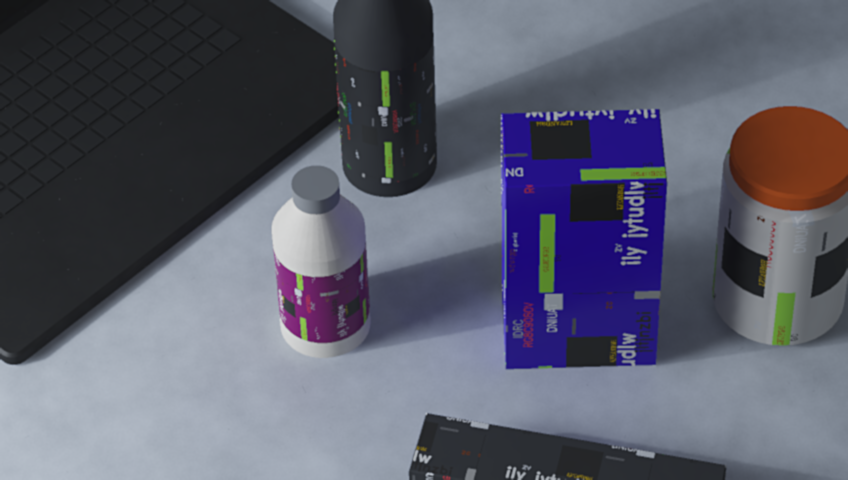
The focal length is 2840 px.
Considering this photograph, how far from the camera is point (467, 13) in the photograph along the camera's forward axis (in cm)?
206.3

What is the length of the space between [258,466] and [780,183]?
1.222 ft

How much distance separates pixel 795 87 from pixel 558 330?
30.9 cm

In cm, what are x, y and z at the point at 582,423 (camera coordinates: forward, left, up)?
(181.3, -10.1, -11.7)

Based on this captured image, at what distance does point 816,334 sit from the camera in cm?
184.4

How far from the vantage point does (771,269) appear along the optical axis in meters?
1.791

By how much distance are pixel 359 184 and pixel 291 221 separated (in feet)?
0.560

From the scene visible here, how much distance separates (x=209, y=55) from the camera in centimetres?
202.2

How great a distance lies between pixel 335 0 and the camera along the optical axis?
2075 mm

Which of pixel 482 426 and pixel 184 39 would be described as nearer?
pixel 482 426

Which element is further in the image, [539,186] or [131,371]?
[131,371]

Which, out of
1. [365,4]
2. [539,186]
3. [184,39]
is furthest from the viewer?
[184,39]

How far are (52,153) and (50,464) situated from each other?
26.0 cm

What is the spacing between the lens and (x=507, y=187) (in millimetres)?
1712

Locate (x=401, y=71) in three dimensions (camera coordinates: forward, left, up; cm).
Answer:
(185.6, 1.5, 11.0)

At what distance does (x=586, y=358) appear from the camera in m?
1.835

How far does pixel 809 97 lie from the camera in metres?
2.000
